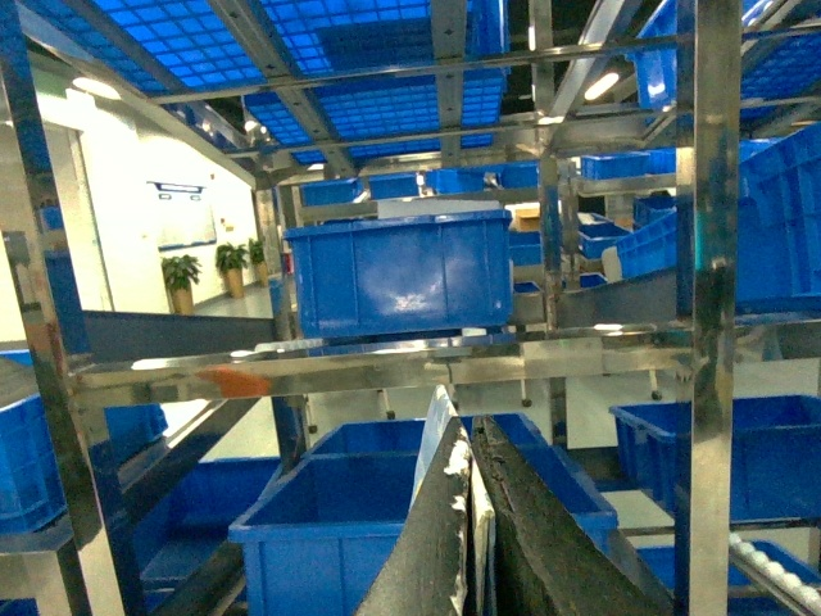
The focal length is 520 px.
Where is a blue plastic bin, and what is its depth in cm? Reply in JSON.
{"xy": [423, 272], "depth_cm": 79.4}
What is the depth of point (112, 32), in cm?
63.7
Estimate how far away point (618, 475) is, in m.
1.27
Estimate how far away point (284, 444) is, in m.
1.32
